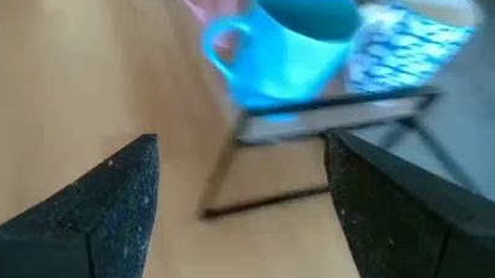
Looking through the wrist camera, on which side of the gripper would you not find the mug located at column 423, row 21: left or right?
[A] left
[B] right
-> A
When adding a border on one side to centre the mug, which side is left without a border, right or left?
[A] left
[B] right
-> A
